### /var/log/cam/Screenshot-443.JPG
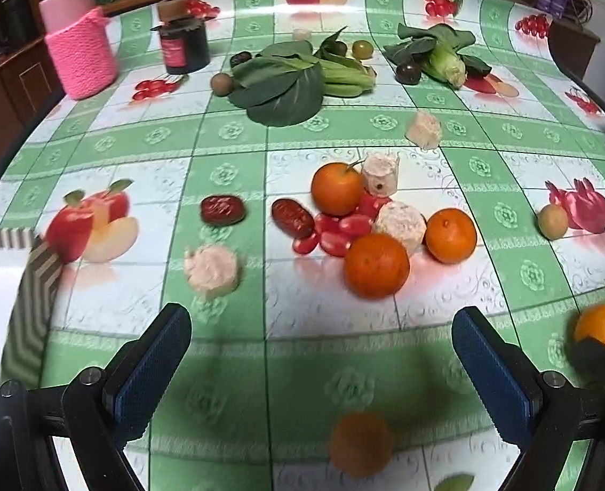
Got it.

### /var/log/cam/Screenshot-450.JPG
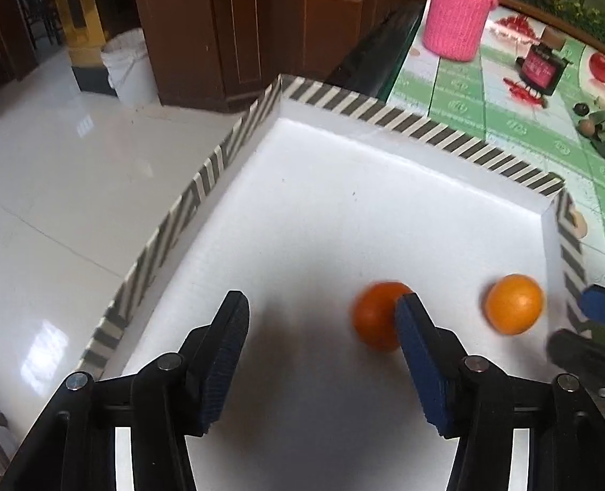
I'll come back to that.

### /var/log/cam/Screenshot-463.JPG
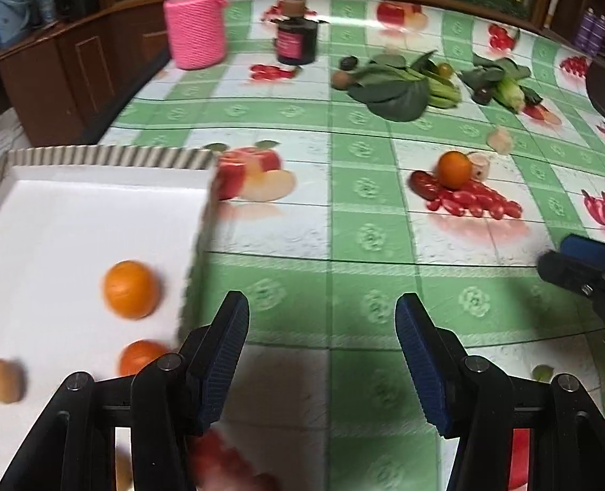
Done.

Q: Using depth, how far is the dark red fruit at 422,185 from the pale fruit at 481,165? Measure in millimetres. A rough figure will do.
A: around 63mm
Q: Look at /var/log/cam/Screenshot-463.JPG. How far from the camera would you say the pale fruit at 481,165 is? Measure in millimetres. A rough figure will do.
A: around 246mm
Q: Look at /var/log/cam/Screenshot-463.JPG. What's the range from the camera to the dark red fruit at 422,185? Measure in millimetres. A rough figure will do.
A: around 239mm
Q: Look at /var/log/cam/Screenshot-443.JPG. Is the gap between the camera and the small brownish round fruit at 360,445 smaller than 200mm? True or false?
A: true
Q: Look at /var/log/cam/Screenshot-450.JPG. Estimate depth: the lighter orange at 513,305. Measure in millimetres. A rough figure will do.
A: around 140mm
